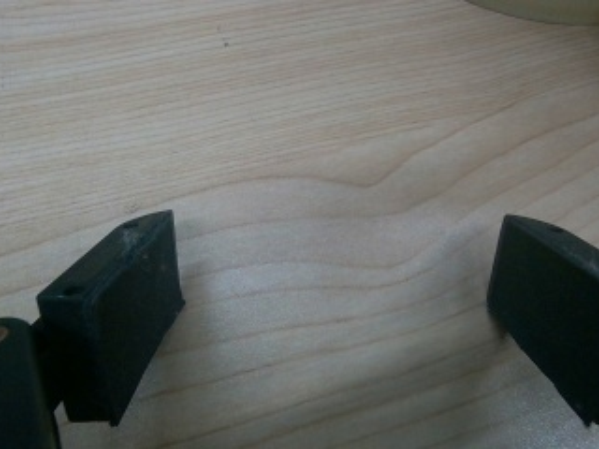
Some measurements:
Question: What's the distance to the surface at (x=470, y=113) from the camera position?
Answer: 133 mm

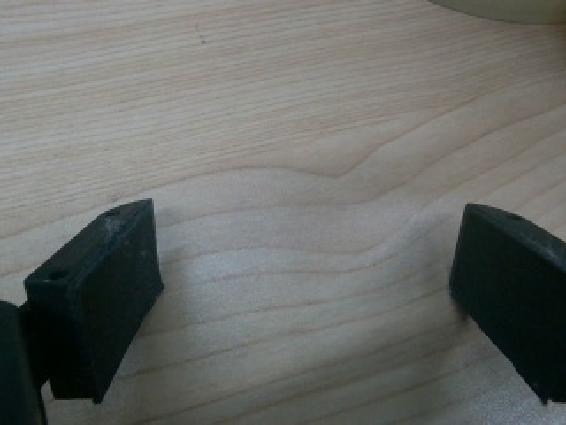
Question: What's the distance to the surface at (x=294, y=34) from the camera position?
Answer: 148 mm

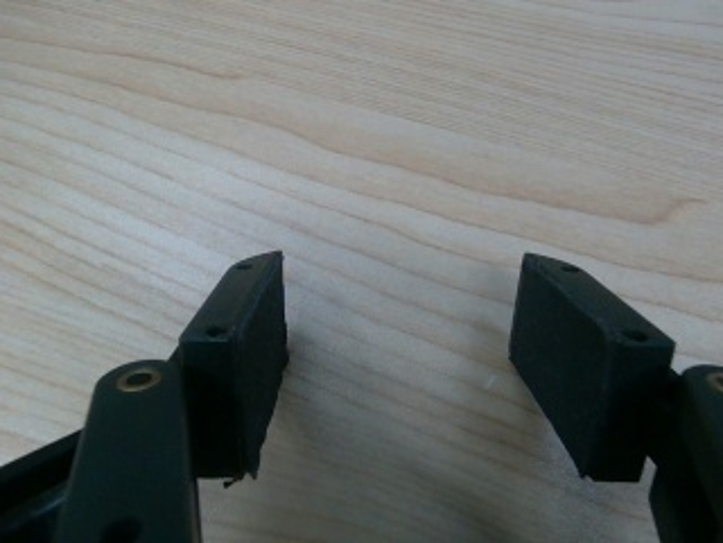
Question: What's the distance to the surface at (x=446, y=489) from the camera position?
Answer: 98 mm

